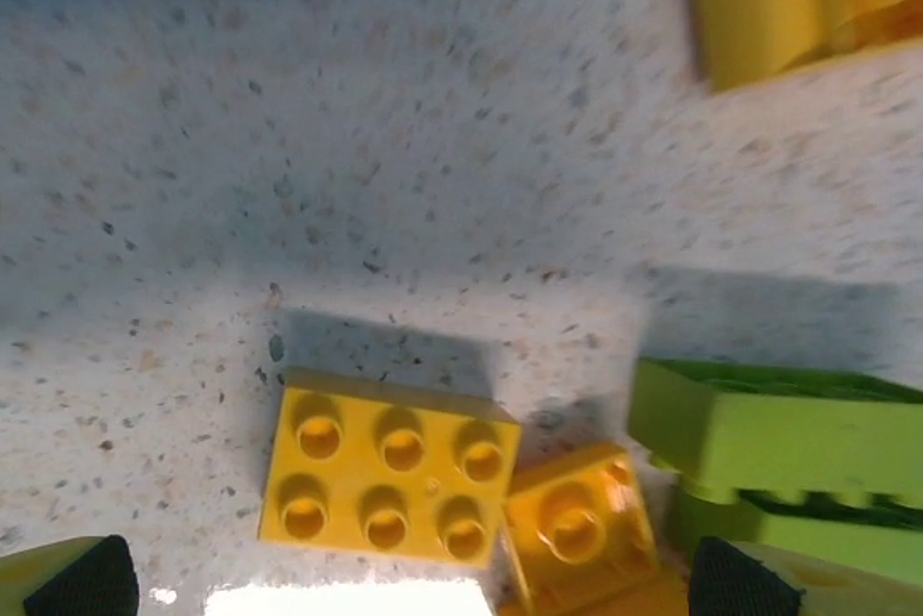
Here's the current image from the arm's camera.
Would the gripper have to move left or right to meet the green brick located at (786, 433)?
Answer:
Right
